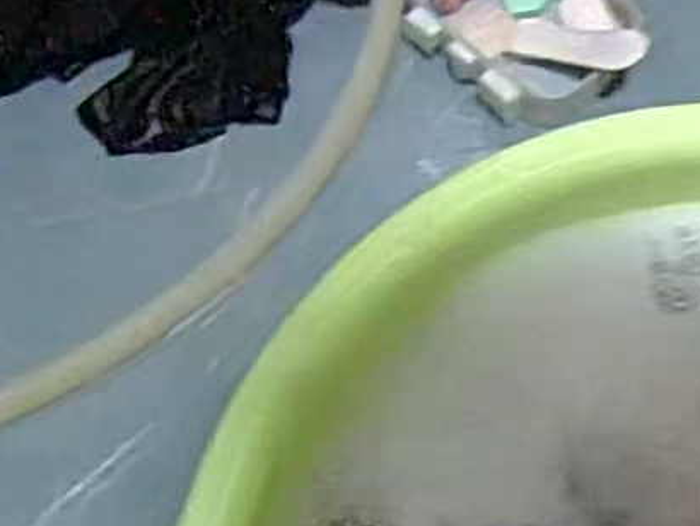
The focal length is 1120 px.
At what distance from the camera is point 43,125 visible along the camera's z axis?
659 millimetres

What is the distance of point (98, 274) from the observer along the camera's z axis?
0.618 m

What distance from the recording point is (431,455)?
420 mm

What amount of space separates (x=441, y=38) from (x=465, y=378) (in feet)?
0.847

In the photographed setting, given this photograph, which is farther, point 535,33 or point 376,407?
point 535,33

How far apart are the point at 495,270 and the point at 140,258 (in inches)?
9.60

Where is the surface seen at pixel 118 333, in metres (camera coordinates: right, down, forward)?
(-0.118, 0.037, 0.604)

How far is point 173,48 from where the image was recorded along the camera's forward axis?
658 mm

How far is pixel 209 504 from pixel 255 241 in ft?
0.725

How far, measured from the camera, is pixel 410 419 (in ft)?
1.397

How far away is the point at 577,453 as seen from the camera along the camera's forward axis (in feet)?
1.363

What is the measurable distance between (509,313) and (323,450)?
0.292ft

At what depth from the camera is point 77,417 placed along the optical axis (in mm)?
588

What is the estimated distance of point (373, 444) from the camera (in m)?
0.423

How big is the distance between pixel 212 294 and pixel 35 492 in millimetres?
130

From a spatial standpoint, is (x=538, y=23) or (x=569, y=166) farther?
(x=538, y=23)

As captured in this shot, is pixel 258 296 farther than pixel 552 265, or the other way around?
pixel 258 296

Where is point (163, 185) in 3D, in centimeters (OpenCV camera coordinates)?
(-10.0, -4.2, 63.5)

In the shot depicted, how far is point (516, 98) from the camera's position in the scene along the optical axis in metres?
0.600

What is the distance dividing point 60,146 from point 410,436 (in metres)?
0.319

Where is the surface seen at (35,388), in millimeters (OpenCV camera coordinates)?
(-157, 64, 594)
